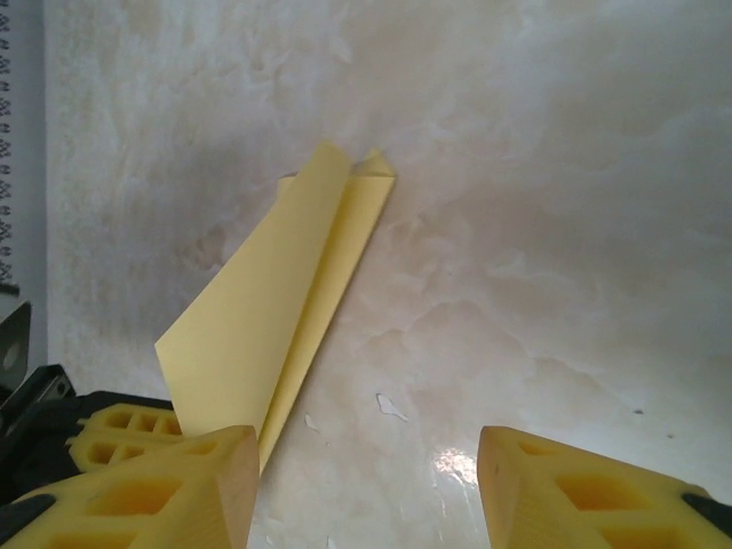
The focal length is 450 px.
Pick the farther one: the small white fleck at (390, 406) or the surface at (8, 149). The surface at (8, 149).
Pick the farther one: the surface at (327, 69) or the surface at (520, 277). The surface at (327, 69).
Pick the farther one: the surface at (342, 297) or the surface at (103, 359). The surface at (103, 359).
